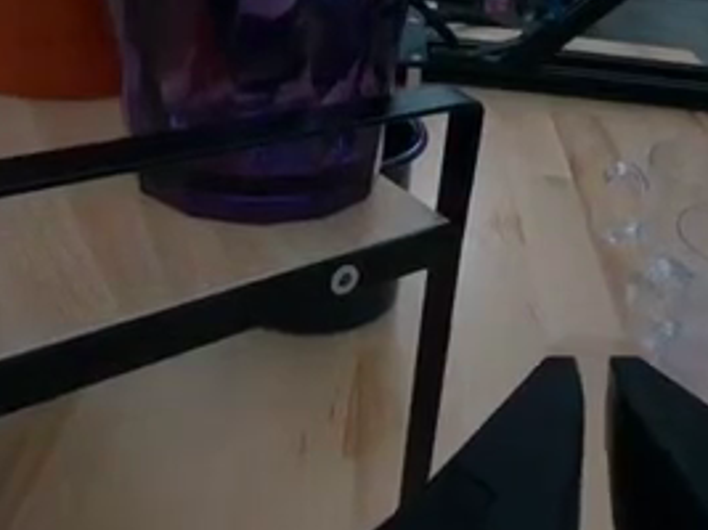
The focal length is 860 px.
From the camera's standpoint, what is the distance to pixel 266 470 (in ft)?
1.146

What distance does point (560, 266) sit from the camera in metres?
0.496

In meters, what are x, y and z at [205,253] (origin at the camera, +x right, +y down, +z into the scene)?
(-0.031, -0.003, 0.200)

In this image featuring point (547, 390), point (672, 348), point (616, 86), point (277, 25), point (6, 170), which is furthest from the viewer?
point (616, 86)

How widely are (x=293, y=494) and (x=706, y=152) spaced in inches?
18.72

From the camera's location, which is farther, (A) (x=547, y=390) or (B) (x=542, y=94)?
(B) (x=542, y=94)

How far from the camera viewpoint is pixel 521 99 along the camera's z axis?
72.5 cm

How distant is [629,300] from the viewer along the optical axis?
0.469m

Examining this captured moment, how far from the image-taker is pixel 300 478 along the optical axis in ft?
1.137

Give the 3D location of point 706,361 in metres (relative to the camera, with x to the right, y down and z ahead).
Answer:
(0.163, 0.045, 0.376)

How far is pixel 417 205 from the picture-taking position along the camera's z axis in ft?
0.737

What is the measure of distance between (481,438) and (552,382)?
0.056 feet

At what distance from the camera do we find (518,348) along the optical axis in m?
0.425

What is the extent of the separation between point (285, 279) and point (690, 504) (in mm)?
137

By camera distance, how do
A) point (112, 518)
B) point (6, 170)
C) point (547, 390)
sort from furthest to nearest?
point (112, 518) > point (6, 170) > point (547, 390)

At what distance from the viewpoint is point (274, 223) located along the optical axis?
21.2 cm

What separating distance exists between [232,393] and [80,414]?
0.193ft

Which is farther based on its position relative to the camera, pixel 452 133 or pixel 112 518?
pixel 112 518

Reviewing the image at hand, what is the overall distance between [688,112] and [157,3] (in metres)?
0.645

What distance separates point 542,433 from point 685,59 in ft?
2.671

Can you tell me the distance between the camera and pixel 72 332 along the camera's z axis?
6.88 inches

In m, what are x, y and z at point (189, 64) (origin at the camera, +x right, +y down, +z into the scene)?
(-0.033, -0.042, 0.192)

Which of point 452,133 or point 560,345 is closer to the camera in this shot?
point 452,133
